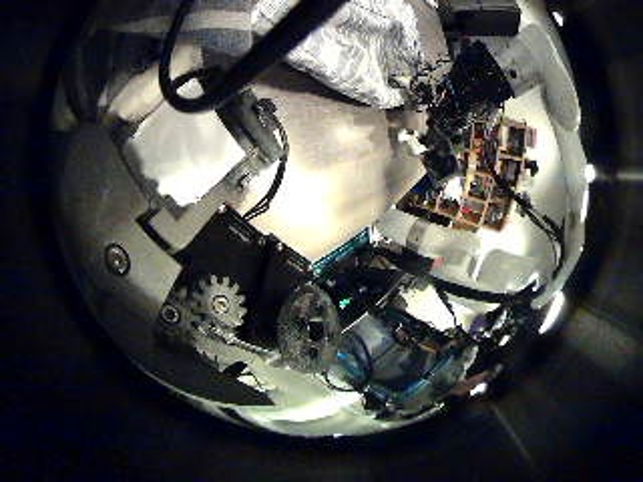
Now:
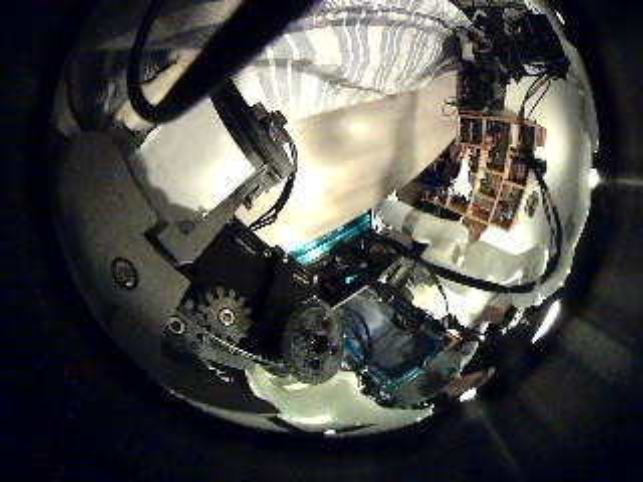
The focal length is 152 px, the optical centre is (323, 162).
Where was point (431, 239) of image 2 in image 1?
[443, 254]
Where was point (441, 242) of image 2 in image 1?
[455, 255]
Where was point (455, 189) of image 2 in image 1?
[446, 194]
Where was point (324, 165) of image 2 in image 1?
[314, 169]
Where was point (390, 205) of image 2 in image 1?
[391, 216]
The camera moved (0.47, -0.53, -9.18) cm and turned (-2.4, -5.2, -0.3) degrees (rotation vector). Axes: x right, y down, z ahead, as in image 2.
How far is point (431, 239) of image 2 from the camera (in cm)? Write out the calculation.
Same point in image 1: (443, 254)
Lens distortion: too large to triangulate
Depth ≈ 34.7 cm
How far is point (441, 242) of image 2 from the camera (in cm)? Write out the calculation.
Same point in image 1: (455, 255)
Lens distortion: too large to triangulate
Depth ≈ 31.4 cm
